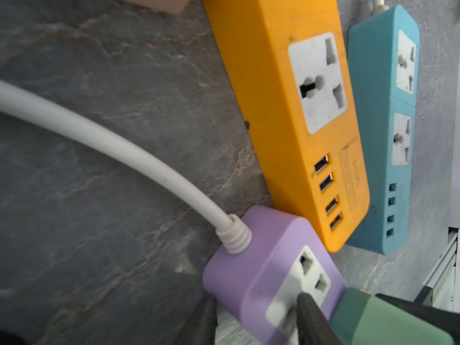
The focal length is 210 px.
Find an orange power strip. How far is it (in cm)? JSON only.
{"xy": [278, 40], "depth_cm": 7.8}
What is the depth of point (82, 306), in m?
0.07
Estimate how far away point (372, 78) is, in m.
0.15
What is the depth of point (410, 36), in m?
0.15
